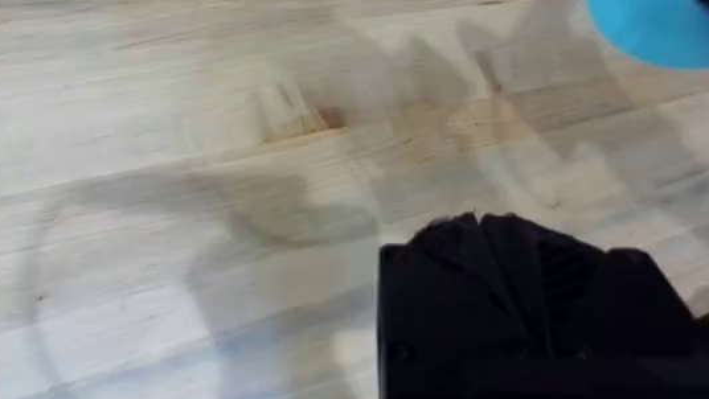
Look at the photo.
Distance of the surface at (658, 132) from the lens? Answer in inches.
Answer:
20.6 inches.
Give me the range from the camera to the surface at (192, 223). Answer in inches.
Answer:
14.8 inches.
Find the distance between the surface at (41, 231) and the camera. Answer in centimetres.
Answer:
34.7 centimetres.
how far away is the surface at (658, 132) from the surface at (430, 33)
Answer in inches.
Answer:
11.4 inches.
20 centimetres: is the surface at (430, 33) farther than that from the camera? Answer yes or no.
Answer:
Yes.
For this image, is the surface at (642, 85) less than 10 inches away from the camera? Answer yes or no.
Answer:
No.
